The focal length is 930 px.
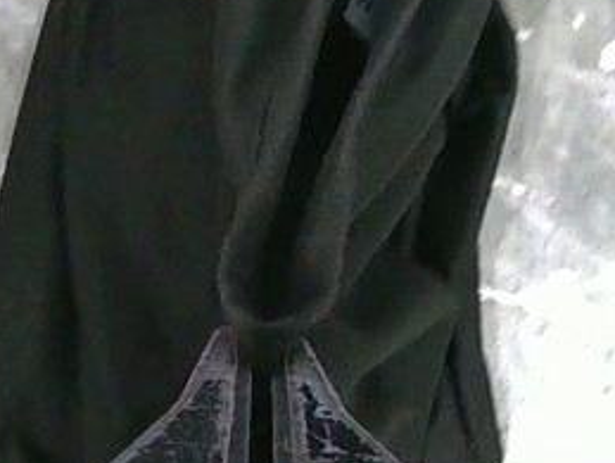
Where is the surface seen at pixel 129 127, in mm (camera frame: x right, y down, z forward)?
(-52, -31, 270)

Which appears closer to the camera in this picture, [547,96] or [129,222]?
[129,222]

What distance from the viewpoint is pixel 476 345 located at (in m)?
0.30

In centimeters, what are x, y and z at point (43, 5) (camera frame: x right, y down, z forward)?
(-8.5, -7.3, 29.8)

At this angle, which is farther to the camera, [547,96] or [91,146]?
[547,96]

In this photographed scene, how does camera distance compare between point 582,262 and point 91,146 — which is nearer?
point 91,146

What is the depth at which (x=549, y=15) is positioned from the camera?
0.990 ft

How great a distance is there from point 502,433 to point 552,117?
10.6 centimetres

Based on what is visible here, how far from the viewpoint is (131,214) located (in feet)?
0.89

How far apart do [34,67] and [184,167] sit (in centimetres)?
6.6

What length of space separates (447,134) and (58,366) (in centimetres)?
13.9

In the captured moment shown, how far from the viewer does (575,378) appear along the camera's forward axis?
31.2cm

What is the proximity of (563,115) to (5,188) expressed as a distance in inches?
7.12

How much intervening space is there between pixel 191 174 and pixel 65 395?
82mm

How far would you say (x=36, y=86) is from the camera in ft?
0.95

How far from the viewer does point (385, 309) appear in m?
0.25

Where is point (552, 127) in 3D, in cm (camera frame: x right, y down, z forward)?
(7.9, -3.4, 30.5)

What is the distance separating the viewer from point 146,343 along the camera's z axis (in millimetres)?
276

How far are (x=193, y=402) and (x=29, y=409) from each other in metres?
0.20

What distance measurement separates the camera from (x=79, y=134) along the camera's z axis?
27.6 cm

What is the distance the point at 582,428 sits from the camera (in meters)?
0.31
